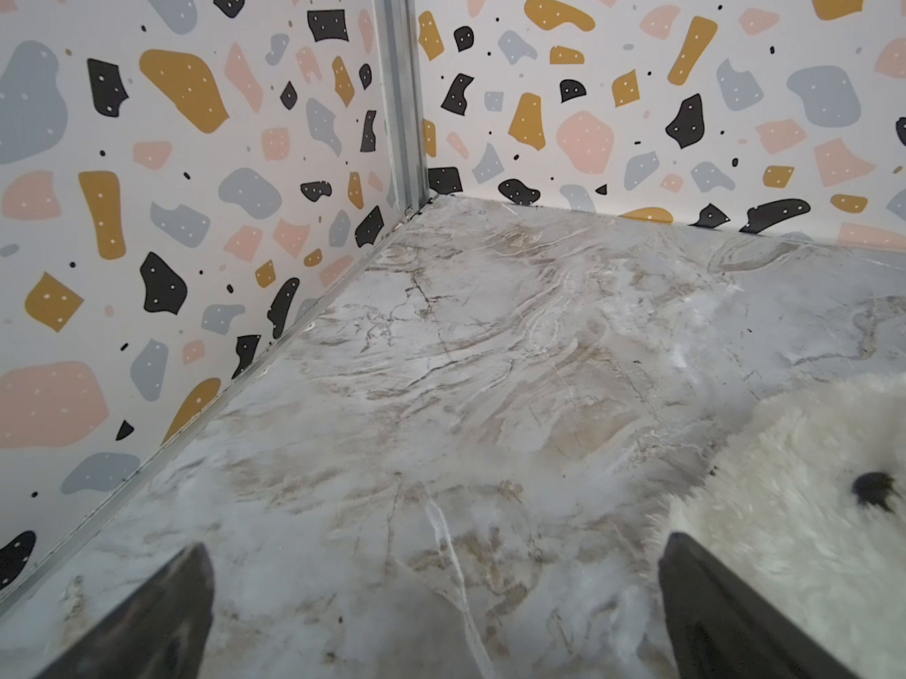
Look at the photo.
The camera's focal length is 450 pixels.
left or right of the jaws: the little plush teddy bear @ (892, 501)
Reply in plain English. To line up with the little plush teddy bear @ (892, 501), the gripper must shift right.
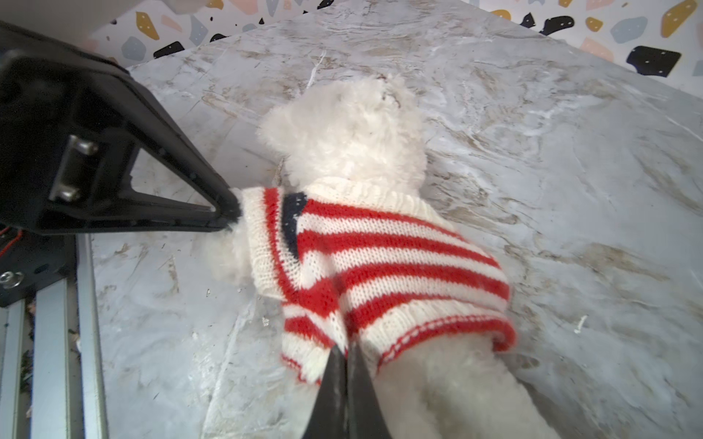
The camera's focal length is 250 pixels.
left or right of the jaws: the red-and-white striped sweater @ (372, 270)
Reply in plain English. To line up with the red-and-white striped sweater @ (372, 270), the gripper must shift right.
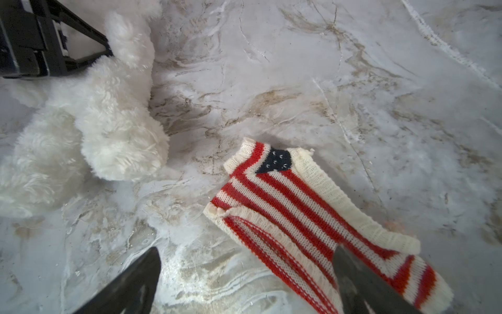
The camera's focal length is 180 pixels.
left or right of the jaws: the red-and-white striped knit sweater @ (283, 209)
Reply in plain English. To line up with the red-and-white striped knit sweater @ (283, 209), the gripper must shift right.
